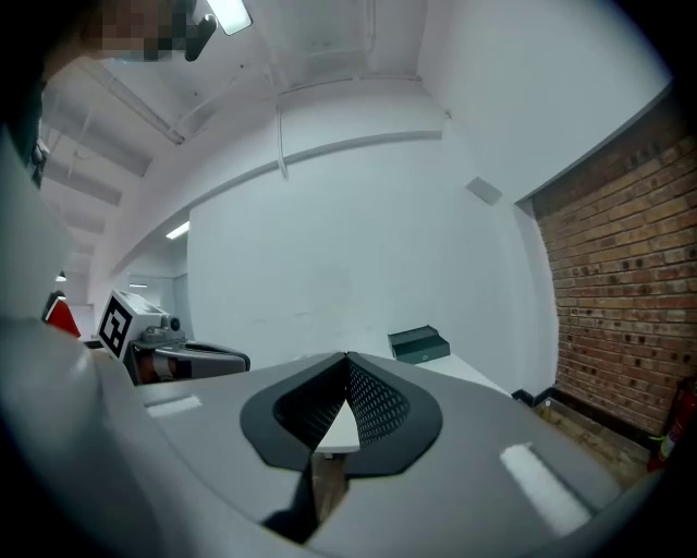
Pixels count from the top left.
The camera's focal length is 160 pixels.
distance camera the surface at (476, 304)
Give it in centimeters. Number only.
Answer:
84.6
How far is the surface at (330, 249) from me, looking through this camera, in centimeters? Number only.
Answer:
96.1
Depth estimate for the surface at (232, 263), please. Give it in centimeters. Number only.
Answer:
102.2
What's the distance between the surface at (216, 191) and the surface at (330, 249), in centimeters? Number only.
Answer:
117.3
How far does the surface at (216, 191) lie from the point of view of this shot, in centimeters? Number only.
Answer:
108.0
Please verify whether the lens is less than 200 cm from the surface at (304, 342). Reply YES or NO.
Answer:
YES.
